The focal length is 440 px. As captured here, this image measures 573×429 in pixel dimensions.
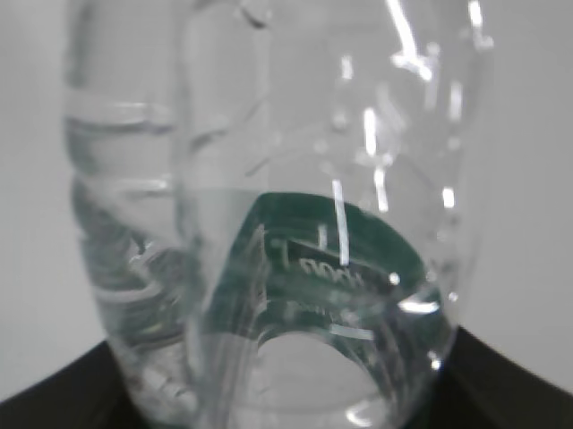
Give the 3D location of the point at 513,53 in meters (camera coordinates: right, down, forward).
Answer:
(0.136, -0.088, 0.269)

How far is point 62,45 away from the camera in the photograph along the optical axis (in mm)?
273

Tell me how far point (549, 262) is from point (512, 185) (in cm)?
4.8

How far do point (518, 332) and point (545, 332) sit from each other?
0.013 metres

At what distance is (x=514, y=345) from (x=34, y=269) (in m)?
0.284

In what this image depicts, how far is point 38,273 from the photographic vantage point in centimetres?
27.2

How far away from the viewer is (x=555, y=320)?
0.789 ft

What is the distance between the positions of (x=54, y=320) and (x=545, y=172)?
308 mm

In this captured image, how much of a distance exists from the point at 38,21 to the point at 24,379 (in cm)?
22.0

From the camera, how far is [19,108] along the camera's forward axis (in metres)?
0.268

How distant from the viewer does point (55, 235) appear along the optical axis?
0.273 meters

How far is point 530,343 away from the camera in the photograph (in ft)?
0.797

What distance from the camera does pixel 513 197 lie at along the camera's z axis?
0.855ft

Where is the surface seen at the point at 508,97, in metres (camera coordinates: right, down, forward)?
(0.133, -0.061, 0.268)

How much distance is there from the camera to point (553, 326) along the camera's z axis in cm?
24.0

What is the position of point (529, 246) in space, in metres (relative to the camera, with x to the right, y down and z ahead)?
(0.137, 0.027, 0.252)

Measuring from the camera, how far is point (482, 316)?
0.830 ft

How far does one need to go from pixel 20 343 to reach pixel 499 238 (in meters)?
0.294
